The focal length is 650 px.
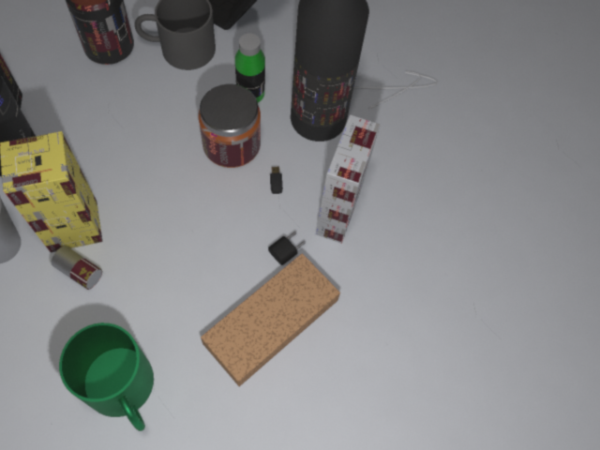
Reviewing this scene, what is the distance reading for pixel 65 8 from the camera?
108.0 centimetres

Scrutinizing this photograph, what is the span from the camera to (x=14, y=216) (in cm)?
91.5

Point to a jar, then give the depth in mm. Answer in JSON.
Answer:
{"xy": [230, 126], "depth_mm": 882}

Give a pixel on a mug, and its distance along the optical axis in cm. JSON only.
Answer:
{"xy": [182, 20], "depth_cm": 105.2}

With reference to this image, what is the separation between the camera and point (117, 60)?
1.026 m

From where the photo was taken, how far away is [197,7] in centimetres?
102.4

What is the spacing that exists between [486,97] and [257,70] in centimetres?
37.1

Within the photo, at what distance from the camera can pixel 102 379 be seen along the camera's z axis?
0.822 meters

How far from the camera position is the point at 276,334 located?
827mm

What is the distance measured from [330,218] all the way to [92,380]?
14.64 inches

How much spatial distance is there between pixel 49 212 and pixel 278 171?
33.1 centimetres

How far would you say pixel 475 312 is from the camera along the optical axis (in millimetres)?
892

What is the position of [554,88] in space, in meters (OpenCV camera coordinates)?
(0.408, -0.219, 1.060)

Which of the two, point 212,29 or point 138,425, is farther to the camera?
point 212,29

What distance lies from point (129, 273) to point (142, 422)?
0.734 feet

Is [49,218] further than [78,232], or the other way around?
[78,232]

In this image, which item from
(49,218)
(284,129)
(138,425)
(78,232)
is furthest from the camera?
(284,129)

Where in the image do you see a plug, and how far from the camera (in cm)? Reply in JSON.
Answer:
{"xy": [276, 181], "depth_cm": 95.0}

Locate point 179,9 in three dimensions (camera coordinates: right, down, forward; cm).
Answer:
(-19.2, -34.3, 103.1)

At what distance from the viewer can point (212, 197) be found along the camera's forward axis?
0.945 meters
